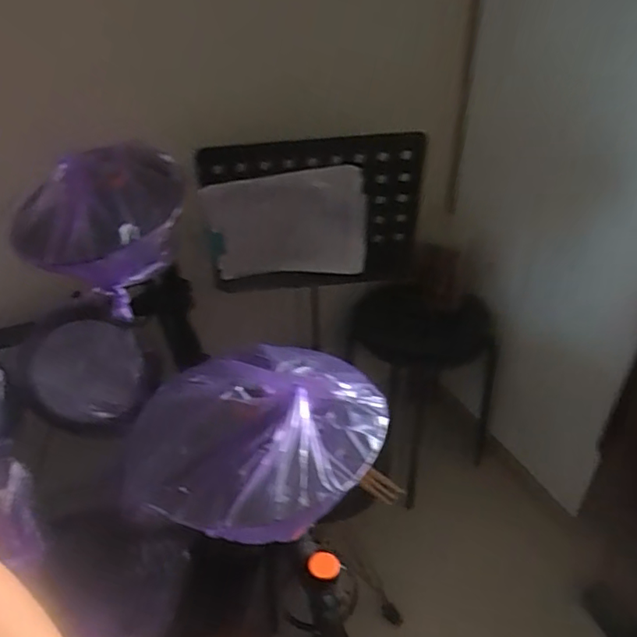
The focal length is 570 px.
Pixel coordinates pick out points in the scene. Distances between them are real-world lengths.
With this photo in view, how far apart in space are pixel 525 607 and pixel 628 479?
15.46 inches

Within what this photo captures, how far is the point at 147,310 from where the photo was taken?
3.417 ft

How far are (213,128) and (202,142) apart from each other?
5.1 cm

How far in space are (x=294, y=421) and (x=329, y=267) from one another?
643 mm

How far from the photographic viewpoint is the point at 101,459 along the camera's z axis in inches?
39.60

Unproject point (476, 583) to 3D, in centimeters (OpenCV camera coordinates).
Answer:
(39.9, 67.2, 141.9)

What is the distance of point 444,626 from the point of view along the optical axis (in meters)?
1.404

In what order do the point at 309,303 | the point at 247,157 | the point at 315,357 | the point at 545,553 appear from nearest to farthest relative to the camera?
the point at 315,357 < the point at 247,157 < the point at 309,303 < the point at 545,553

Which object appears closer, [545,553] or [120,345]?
[120,345]

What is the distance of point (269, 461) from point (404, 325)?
0.685 meters

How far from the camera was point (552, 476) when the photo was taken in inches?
55.37

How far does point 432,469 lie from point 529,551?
12.01 inches

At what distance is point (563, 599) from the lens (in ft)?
4.344

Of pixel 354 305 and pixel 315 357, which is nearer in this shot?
pixel 315 357

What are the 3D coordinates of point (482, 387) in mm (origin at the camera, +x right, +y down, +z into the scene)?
(426, 182, 1507)

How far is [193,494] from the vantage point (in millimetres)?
571

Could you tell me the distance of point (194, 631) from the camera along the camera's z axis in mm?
945

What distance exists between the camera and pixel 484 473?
4.918 feet

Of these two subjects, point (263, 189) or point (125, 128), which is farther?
point (263, 189)

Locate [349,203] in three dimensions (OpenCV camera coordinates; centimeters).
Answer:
(5.5, -20.7, 106.3)

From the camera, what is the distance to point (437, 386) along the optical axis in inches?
61.81

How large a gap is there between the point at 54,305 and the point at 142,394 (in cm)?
23.1

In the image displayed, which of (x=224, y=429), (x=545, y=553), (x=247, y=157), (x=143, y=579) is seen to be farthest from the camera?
(x=545, y=553)
